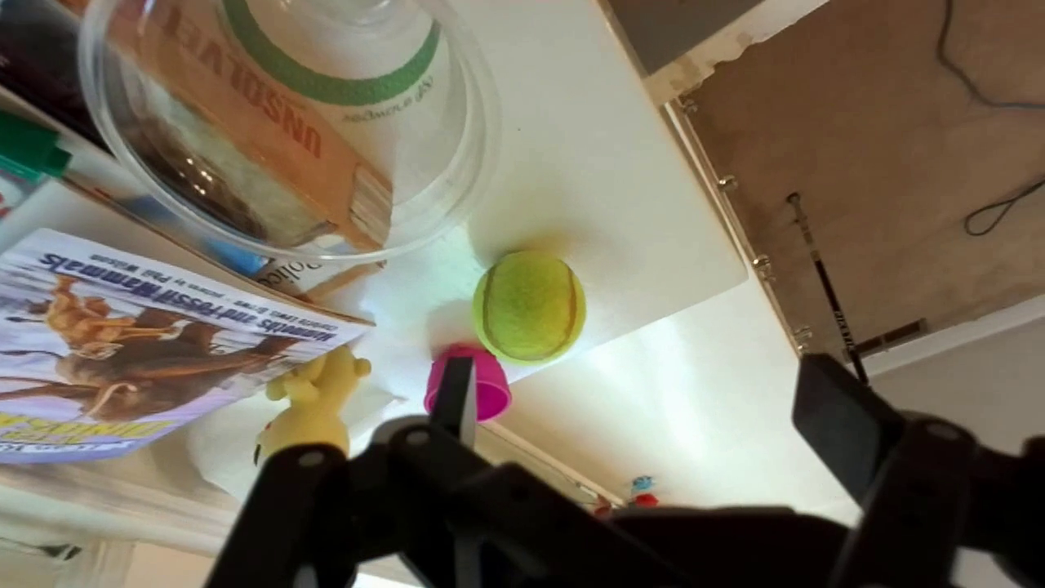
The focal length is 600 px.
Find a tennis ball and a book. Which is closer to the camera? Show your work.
Tennis ball: at (527, 300), depth ≈ 30.6 cm
Book: at (147, 337), depth ≈ 26.3 cm
Compare the depths: 26.3 < 30.6
Closer to the camera: book
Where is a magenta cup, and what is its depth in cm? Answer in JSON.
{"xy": [491, 380], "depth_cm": 39.0}
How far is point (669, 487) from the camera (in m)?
1.244
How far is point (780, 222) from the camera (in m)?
1.998
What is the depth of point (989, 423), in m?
2.444
